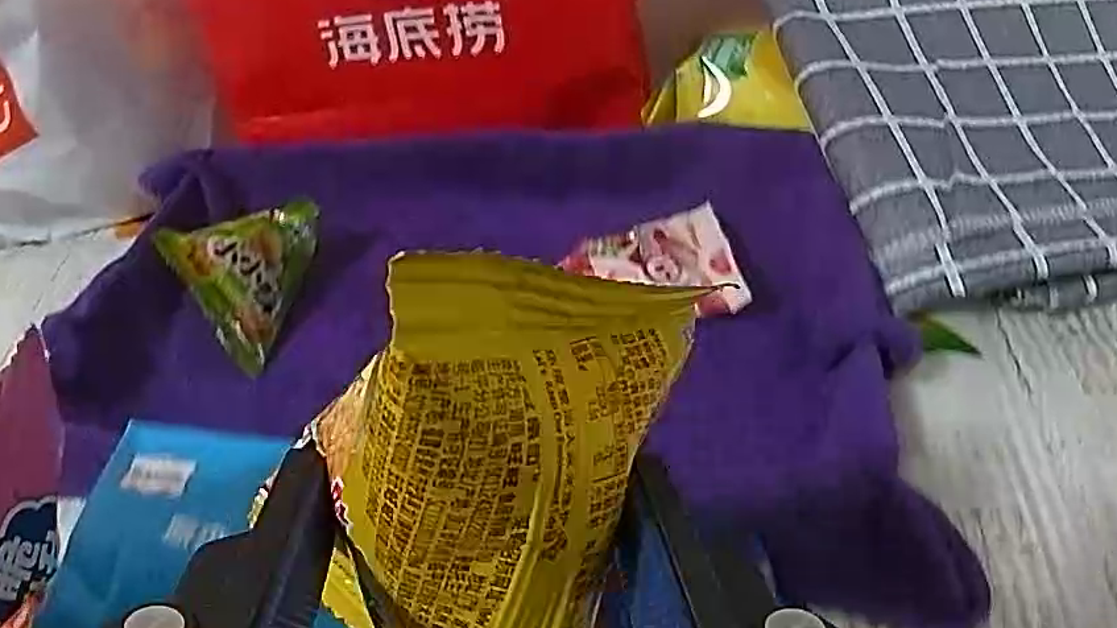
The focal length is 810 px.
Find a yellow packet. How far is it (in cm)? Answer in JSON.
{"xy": [476, 449], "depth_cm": 9.9}
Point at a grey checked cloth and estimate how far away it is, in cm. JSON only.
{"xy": [1049, 115], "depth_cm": 33.5}
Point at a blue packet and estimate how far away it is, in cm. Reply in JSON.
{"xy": [169, 490], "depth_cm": 22.7}
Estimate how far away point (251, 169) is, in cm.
43.6
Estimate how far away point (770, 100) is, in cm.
38.1
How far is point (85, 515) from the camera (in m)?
0.224
